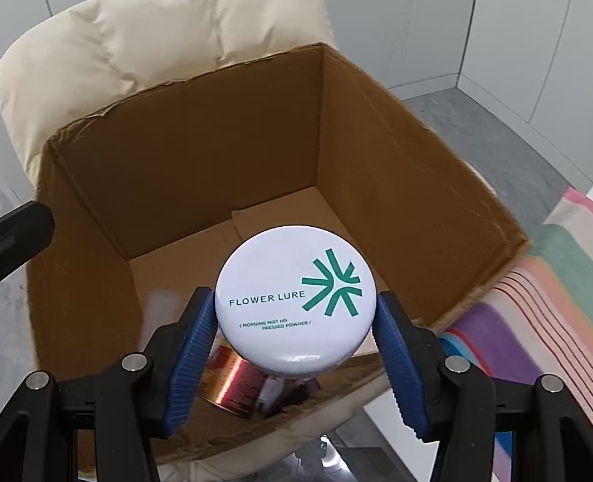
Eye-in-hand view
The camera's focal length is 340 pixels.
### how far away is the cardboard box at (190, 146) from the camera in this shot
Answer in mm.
328 millimetres

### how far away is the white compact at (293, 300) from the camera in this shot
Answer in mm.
113 millimetres

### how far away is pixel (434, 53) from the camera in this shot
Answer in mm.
1178 millimetres

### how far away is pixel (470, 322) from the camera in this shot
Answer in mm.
322 millimetres

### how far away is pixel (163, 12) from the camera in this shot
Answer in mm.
368 millimetres

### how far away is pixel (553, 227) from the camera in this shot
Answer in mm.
387 millimetres

